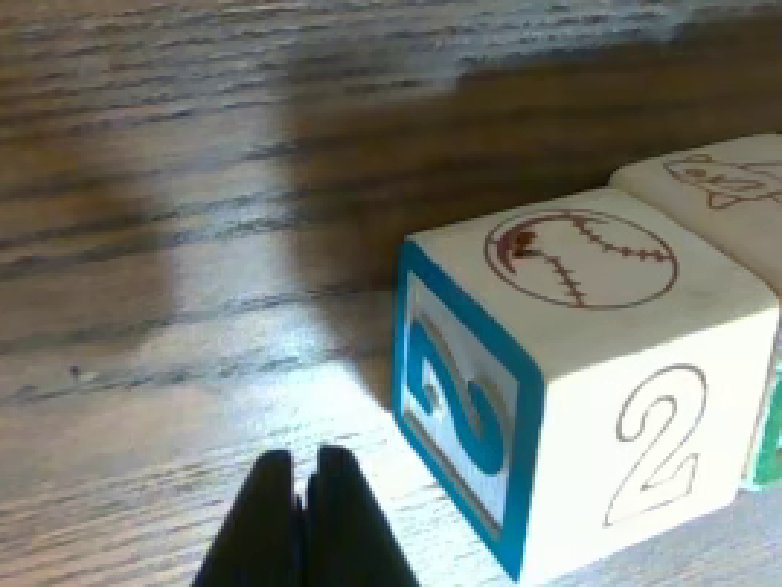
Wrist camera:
> What's the camera's distance to the baseball-print block seen at (585,326) (centimeters)? Round it. Say it as you would aloud.
Nine centimetres.
> Can the hand, opened 6 centimetres, get around the baseball-print block seen at (585,326)? Answer yes or no.
Yes.
